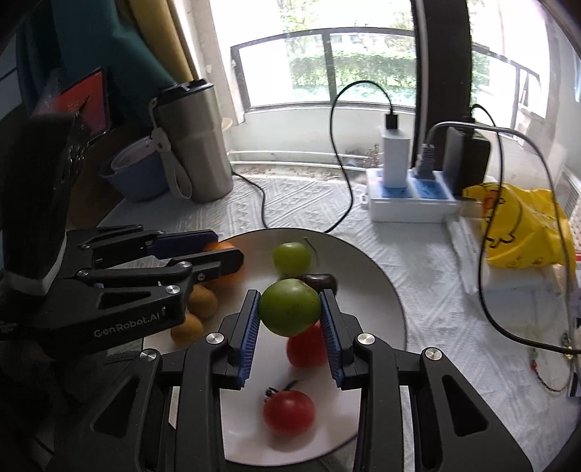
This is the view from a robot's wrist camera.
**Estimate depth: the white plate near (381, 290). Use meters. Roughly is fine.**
0.14 metres

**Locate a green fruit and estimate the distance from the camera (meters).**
(289, 307), 0.10 metres

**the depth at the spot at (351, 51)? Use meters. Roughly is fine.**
1.16 metres

